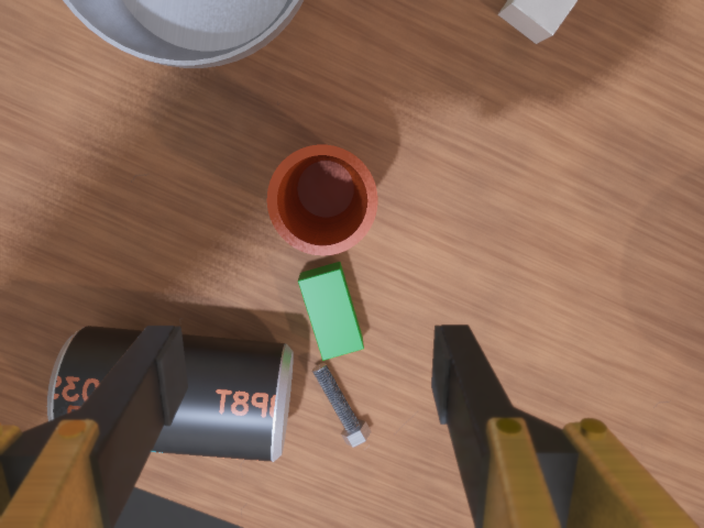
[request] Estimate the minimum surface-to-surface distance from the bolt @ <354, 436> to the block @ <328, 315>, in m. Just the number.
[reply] 0.008
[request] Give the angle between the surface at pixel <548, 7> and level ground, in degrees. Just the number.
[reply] 0
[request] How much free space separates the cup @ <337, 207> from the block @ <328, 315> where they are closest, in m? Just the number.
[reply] 0.021
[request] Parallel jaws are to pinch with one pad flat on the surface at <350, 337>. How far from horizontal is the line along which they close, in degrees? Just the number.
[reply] 90
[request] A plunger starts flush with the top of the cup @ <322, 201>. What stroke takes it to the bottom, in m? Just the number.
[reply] 0.074
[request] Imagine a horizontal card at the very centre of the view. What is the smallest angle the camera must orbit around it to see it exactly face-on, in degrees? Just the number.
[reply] 12
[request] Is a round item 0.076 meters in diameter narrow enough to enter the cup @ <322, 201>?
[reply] nope
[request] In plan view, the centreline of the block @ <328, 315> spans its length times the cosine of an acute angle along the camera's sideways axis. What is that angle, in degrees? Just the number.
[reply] 74
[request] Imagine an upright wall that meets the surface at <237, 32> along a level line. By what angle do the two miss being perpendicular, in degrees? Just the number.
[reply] 0
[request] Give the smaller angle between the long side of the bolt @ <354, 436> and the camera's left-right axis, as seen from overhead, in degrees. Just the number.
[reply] 62
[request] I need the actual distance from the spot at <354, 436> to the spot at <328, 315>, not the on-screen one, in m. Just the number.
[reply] 0.082
